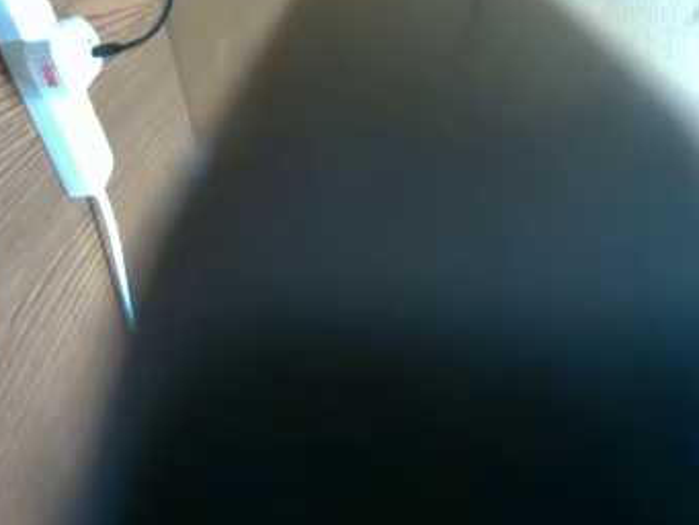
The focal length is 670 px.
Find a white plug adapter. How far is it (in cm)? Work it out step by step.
Pixel: (44, 46)
Opposite edges: (18, 88), (90, 53)
Apparent size = √((90 - 18)² + (88 - 53)²) = 80 px
Real size ≈ 6.3 cm
Distance from the camera = focal length · real size / apparent size = 670 · 6.3 / 80 = 52.8 cm
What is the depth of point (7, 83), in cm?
51.1
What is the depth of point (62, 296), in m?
0.565
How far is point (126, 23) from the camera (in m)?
0.732
